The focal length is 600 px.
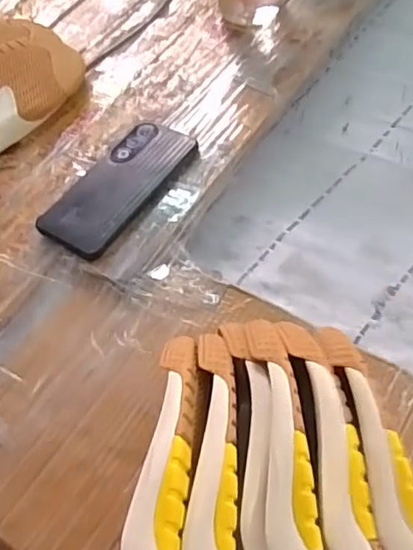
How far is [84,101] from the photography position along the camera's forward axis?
0.69 meters

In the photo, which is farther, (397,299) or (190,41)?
(190,41)

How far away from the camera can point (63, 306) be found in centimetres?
53.7

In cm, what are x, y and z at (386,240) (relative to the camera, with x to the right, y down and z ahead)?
(18.2, -3.5, 58.9)

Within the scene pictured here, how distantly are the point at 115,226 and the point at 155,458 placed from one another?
0.27m

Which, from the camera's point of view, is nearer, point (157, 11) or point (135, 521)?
point (135, 521)

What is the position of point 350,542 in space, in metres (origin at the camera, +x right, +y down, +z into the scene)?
(0.080, 0.149, 0.332)

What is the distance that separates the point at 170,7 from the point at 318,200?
35.4cm

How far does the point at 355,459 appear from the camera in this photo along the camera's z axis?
34.8 centimetres

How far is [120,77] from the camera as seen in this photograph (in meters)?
0.71

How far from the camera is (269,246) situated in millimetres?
598

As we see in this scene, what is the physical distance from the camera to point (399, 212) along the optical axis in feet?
1.99

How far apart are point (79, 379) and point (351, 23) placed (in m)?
0.57

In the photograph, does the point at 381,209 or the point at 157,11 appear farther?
the point at 157,11

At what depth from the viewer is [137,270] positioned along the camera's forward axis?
54.6 cm

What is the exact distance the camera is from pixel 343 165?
0.66 m

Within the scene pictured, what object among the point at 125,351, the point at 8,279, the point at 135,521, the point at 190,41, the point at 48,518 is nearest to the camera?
the point at 135,521

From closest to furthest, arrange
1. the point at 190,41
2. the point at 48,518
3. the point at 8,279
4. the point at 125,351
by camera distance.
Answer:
the point at 48,518
the point at 125,351
the point at 8,279
the point at 190,41

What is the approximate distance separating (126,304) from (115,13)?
1.500 ft

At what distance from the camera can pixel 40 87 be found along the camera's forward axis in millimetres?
665

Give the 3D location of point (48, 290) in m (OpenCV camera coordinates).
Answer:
(-0.142, 0.013, 0.549)

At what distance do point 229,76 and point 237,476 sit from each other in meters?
0.48

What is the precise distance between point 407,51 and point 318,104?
0.503ft
